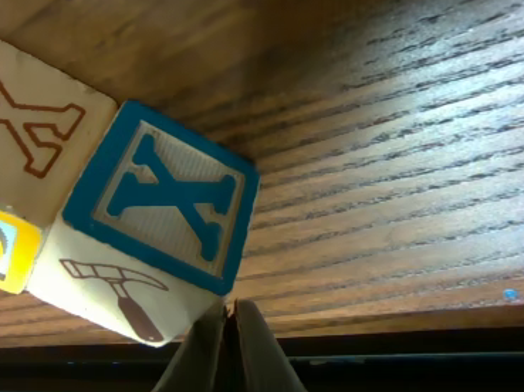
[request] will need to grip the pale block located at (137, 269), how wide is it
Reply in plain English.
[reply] Measured across, the pale block located at (137, 269) comes to 3.0 cm.
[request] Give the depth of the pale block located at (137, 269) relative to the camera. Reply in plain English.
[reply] Seen from the camera, the pale block located at (137, 269) lies at a depth of 7.4 cm.
